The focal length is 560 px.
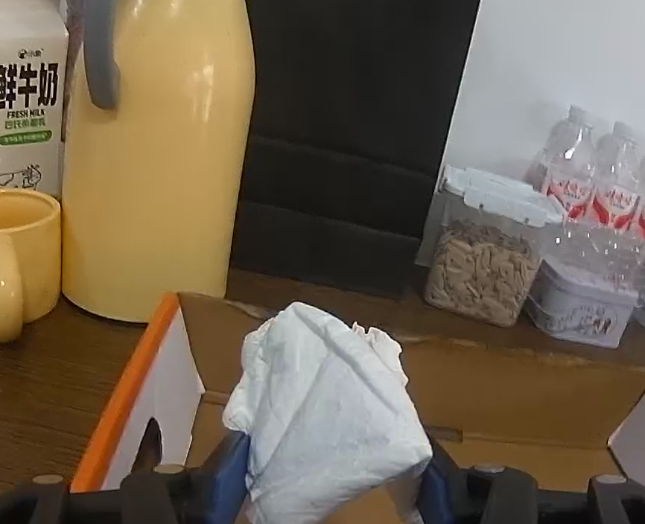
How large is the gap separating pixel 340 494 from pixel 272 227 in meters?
0.41

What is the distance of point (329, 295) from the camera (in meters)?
0.52

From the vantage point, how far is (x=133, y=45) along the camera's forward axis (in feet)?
1.07

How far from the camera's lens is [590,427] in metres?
0.35

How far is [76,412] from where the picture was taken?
29.4 centimetres

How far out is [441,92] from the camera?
1.536 ft

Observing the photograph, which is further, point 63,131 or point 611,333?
point 611,333

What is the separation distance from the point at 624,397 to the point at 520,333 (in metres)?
0.18

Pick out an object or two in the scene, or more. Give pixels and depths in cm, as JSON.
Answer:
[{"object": "yellow jug", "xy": [156, 131], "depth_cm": 34.9}, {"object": "open orange-rimmed cardboard box", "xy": [126, 400], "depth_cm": 21.0}, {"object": "black paper bag", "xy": [350, 108], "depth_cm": 48.4}, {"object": "crumpled white tissue", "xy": [327, 428], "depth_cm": 13.0}, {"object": "milk carton", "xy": [18, 97], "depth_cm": 41.5}]

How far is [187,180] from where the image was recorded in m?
0.37

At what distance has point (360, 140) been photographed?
49.2cm

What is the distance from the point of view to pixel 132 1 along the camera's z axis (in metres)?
0.32

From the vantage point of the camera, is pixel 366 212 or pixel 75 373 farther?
pixel 366 212

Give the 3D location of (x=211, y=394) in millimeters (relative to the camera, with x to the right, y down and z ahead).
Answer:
(-68, 80, 328)

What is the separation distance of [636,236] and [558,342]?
0.586 ft

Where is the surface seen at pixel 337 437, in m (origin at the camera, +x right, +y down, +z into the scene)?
(0.003, 0.042, 0.128)

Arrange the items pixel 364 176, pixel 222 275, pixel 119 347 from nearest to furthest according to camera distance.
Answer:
pixel 119 347 → pixel 222 275 → pixel 364 176

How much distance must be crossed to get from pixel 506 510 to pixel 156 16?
34.6cm
